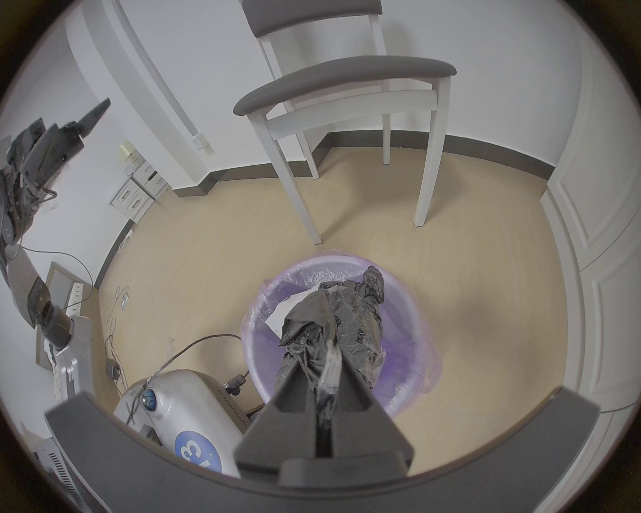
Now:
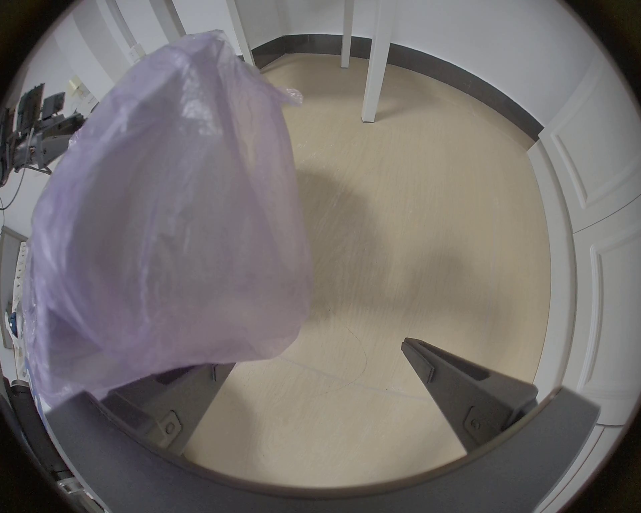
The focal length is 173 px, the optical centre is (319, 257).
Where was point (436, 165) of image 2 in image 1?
[470, 254]
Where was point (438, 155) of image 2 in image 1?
[471, 243]
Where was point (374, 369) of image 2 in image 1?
[442, 398]
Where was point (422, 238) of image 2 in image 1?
[465, 313]
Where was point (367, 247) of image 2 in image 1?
[432, 325]
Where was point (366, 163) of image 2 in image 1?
[424, 265]
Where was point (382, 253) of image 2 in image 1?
[441, 328]
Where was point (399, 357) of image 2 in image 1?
[457, 389]
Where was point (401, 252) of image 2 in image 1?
[453, 325]
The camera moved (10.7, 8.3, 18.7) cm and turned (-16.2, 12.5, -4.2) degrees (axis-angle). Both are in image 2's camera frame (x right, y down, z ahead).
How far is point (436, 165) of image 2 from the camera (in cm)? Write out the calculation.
Same point in image 1: (470, 254)
Lens distortion: too large to triangulate
Estimated depth ≈ 29.0 cm
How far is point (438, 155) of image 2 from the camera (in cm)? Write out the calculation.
Same point in image 1: (471, 243)
Lens distortion: too large to triangulate
Estimated depth ≈ 29.8 cm
